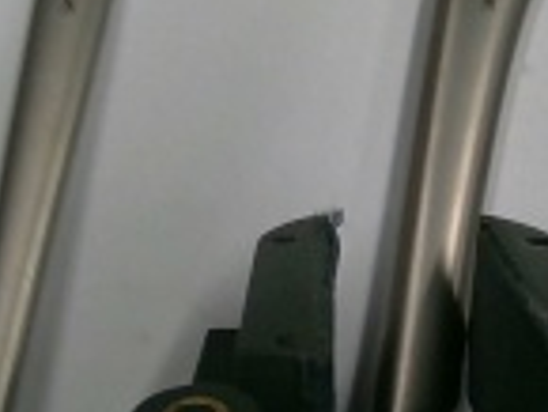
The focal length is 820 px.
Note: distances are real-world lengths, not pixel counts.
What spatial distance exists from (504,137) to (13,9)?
0.268 ft

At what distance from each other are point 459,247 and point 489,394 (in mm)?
20

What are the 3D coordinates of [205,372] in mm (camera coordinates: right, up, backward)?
(-7, -17, -84)

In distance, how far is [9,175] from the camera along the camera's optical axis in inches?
4.81

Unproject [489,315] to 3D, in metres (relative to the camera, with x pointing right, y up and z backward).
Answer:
(0.024, -0.012, -0.087)

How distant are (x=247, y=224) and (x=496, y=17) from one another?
5.3 centimetres

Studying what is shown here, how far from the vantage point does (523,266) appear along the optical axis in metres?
0.084

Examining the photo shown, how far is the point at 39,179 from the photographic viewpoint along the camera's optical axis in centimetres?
12.3

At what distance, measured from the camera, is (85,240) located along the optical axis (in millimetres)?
120

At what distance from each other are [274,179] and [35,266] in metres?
0.036

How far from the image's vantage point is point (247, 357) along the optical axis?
0.240 feet

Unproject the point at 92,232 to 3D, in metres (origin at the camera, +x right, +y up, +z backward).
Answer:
(-0.026, -0.004, -0.121)

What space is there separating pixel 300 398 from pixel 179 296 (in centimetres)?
4.7

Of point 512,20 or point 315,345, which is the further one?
point 512,20

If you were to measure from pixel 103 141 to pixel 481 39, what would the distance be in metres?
0.061

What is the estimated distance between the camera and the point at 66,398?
11.1cm

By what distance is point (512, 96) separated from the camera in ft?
0.422

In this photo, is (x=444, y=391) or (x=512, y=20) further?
(x=512, y=20)

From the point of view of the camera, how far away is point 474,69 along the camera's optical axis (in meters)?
0.128

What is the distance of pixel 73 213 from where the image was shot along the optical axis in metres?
0.122
